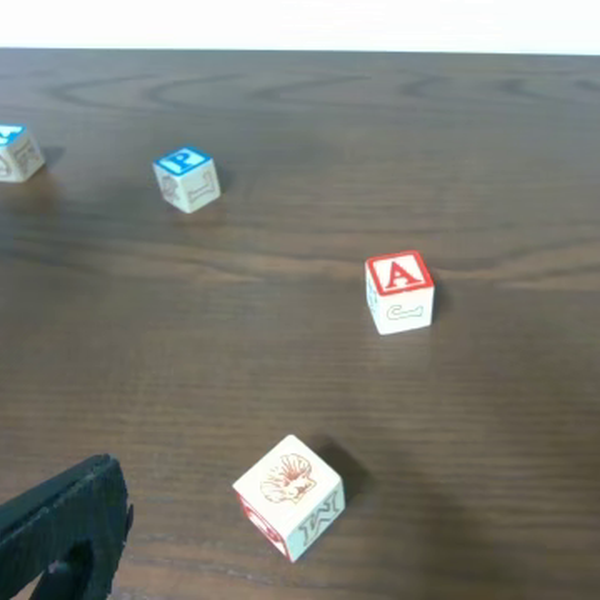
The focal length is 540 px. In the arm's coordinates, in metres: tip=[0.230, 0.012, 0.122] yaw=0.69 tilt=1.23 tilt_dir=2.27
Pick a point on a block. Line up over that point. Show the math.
Block: at (289, 490)
Where the gripper would land: below the picture
Offset right in the picture ≈ -0.037 m
Offset up in the picture ≈ 0.050 m
Picture right, in the arm's axes = (cos(yaw), sin(yaw)) = (cos(0.69), sin(0.69)) = (0.771, 0.637)
Picture up, in the arm's axes = (-sin(yaw), cos(yaw)) = (-0.637, 0.771)
Move = offset right × picture right + offset up × picture up = -0.037 × (0.771, 0.637) + 0.050 × (-0.637, 0.771) = (-0.060, 0.015) m
Target = tip + move = (0.230, 0.012) + (-0.060, 0.015) = (0.170, 0.027) m
Distance to move = √((-0.060)² + 0.015²) = 0.062 m
Lined up before moving (within 0.02 m)? 0.062 ≥ 0.02, so no
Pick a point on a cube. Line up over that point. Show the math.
Cube: at (4, 144)
Where the gripper would land: below the picture
Offset right in the picture ≈ -0.272 m
Offset up in the picture ≈ 0.301 m
Picture right, in the arm's axes = (cos(yaw), sin(yaw)) = (cos(0.69), sin(0.69)) = (0.771, 0.637)
Picture up, in the arm's axes = (-sin(yaw), cos(yaw)) = (-0.637, 0.771)
Move = offset right × picture right + offset up × picture up = -0.272 × (0.771, 0.637) + 0.301 × (-0.637, 0.771) = (-0.401, 0.059) m
Target = tip + move = (0.230, 0.012) + (-0.401, 0.059) = (-0.171, 0.071) m
Distance to move = √((-0.401)² + 0.059²) = 0.405 m
Lined up before moving (within 0.02 m)? 0.405 ≥ 0.02, so no
